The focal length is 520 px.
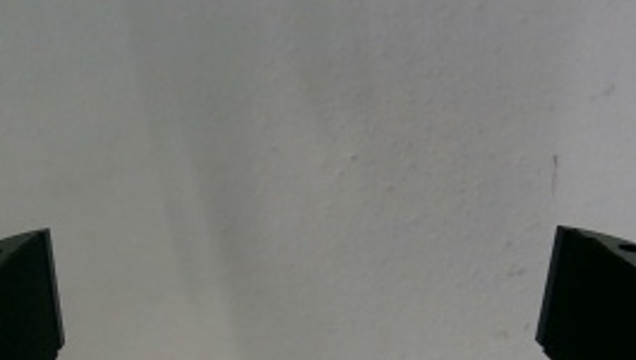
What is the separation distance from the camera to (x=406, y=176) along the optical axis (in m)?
0.190

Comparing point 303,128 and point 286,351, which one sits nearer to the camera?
point 303,128

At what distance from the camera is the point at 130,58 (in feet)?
0.525

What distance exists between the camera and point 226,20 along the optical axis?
162mm

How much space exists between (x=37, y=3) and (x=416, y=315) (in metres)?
0.174

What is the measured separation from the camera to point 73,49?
0.510ft

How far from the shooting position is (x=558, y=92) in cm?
19.1

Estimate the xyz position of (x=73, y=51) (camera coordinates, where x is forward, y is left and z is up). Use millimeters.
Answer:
(156, 76, 40)

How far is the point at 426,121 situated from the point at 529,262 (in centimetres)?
7.3

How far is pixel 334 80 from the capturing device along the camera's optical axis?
0.175m

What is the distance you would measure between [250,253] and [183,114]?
5.6cm

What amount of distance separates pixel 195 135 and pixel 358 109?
5.5 cm

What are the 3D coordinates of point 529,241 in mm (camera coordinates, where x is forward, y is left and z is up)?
(208, -78, -24)

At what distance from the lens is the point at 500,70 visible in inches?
7.27

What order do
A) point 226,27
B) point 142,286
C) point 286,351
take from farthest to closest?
1. point 286,351
2. point 142,286
3. point 226,27

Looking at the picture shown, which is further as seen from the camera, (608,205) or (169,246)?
(608,205)

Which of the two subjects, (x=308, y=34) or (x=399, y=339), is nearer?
(x=308, y=34)

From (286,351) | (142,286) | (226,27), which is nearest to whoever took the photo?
(226,27)

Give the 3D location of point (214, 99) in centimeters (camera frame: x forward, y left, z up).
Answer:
(16.9, 3.4, 2.6)

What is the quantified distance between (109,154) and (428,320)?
138 mm

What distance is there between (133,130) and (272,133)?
4.6 cm

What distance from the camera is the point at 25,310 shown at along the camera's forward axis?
0.077 metres

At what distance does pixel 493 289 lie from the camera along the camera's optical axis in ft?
0.697
